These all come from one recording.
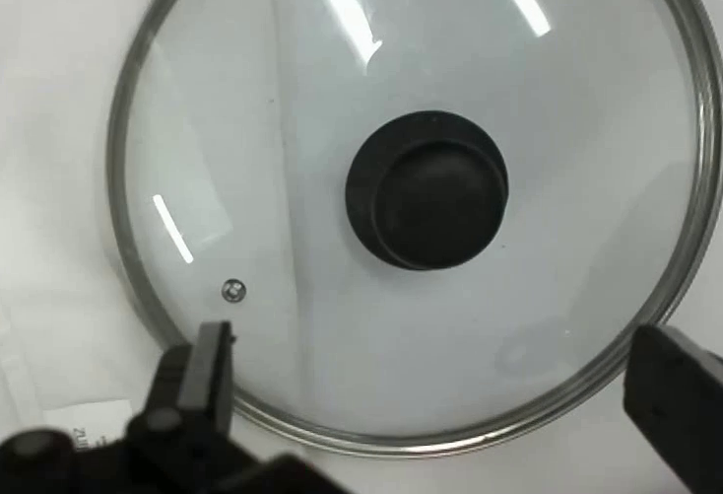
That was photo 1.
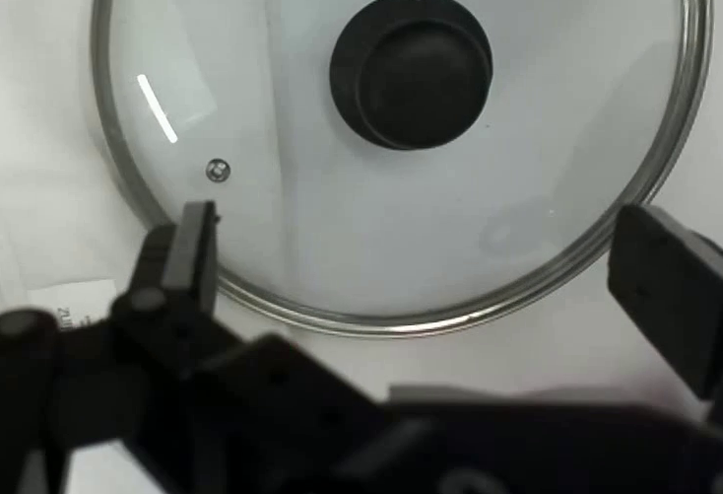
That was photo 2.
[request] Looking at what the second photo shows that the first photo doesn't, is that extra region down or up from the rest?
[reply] down
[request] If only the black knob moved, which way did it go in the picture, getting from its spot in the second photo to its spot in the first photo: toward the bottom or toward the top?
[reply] toward the bottom
